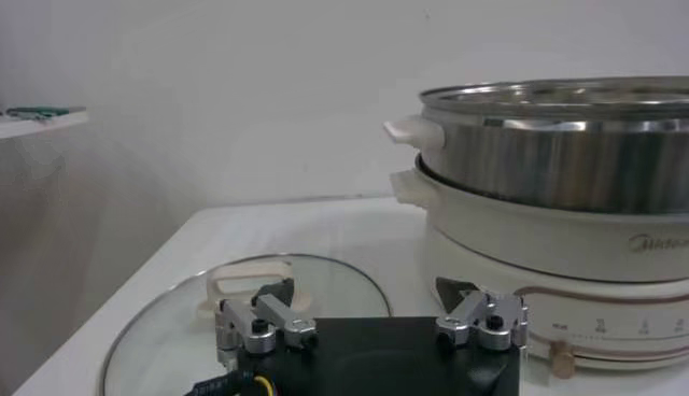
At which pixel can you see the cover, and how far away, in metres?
(156, 339), 0.366 metres

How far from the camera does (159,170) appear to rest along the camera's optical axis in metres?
0.699

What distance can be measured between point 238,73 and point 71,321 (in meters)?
0.708

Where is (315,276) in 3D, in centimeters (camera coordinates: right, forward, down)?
(-4.2, 46.1, 9.7)

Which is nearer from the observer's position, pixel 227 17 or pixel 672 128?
pixel 672 128

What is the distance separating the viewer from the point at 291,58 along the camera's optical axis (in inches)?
24.76

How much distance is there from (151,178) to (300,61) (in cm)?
37.7

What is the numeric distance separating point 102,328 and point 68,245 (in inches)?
19.30

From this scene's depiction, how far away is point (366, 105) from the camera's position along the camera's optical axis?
0.659 metres

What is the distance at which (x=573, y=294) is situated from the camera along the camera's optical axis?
0.882 feet

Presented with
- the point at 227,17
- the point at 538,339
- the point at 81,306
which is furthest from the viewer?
the point at 81,306

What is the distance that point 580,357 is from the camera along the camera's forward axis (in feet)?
0.927

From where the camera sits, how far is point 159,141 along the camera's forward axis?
0.678 metres

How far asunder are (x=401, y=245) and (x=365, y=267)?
78 millimetres

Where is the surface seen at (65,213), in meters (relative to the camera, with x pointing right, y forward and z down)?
(-0.587, 0.727, 0.025)

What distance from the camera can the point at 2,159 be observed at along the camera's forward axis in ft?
2.248

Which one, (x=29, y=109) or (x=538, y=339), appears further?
(x=29, y=109)

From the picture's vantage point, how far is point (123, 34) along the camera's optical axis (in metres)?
0.611
